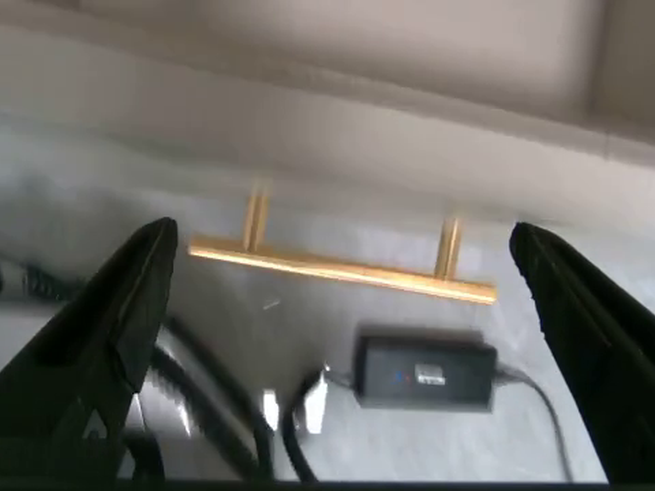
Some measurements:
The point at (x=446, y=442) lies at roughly 0.701 metres from the camera.
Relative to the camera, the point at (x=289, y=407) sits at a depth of 0.654 metres.
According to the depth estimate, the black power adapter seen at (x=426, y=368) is 0.656 metres from the camera.
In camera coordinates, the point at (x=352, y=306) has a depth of 0.655 metres.
